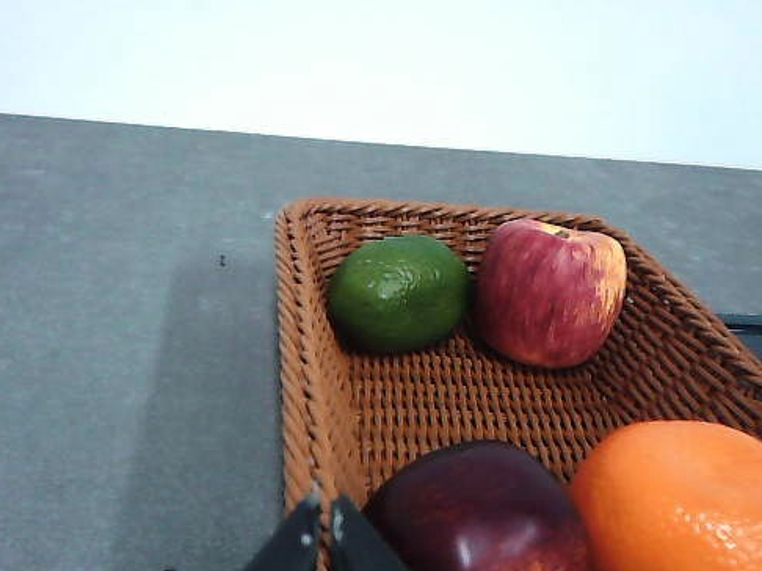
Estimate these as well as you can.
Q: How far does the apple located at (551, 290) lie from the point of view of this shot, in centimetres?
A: I'd estimate 33.2 centimetres.
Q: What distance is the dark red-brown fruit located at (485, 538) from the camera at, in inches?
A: Depth: 7.7 inches.
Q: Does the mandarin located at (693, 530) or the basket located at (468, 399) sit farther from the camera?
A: The basket is further.
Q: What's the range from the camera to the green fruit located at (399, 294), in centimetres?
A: Around 33.5 centimetres.
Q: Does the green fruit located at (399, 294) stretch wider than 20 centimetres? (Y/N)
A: N
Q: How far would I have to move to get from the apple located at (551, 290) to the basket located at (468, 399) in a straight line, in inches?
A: That's roughly 2.5 inches.
